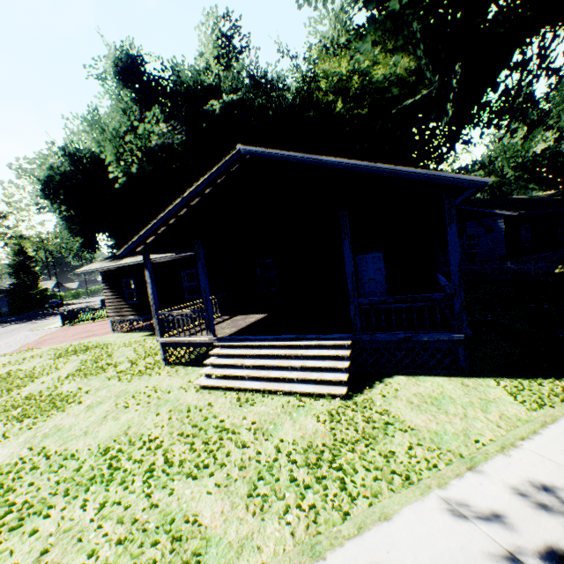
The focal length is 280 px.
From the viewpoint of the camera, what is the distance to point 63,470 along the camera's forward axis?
541 centimetres

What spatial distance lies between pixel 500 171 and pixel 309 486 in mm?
68552

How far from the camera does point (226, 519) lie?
388cm

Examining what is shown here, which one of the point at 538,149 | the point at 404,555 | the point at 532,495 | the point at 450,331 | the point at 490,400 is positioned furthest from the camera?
the point at 538,149

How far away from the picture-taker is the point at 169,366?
35.4 ft

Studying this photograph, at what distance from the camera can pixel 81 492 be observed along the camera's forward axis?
4766 millimetres

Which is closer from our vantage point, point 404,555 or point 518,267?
point 404,555

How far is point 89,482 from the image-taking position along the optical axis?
4934mm

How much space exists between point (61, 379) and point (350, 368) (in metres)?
11.0

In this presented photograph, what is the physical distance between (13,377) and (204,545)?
13.3 metres

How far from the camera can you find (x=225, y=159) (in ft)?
26.5

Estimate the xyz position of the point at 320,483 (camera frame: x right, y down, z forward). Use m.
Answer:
(0.58, 3.03, 4.25)

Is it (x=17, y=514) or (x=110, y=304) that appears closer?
(x=17, y=514)

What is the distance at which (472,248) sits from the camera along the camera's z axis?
33.5m

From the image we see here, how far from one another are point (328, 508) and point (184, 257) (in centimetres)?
1457

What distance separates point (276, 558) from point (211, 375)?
19.9ft

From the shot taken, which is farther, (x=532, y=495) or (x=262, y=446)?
(x=262, y=446)

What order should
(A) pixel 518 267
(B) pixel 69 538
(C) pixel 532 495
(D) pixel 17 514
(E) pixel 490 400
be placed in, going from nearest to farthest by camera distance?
1. (C) pixel 532 495
2. (B) pixel 69 538
3. (D) pixel 17 514
4. (E) pixel 490 400
5. (A) pixel 518 267

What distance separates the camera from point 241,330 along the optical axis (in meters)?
10.8

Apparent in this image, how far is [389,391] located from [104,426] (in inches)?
274

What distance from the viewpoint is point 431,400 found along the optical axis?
6.07 metres

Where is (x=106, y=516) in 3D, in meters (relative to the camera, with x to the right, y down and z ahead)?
(-2.60, 3.47, 4.17)

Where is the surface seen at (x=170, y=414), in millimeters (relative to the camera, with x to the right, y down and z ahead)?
(-2742, 3263, 6938)
